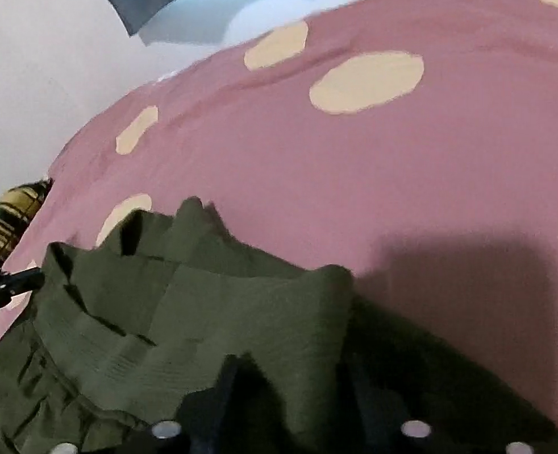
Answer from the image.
Depth estimate for the spot at pixel (427, 319), please. Answer: 13.3 cm
what is distance of the spot at pixel (45, 152) to the camera Answer: 112.2 cm
In three-dimensional space, how far apart are the spot at pixel (26, 77) and the spot at pixel (394, 261)? Answer: 141.8 cm
What's the range from the camera to the spot at pixel (46, 347)? Answer: 25.4 cm
The spot at pixel (45, 152) from the spot at pixel (56, 52), distance? Answer: 41.0 cm
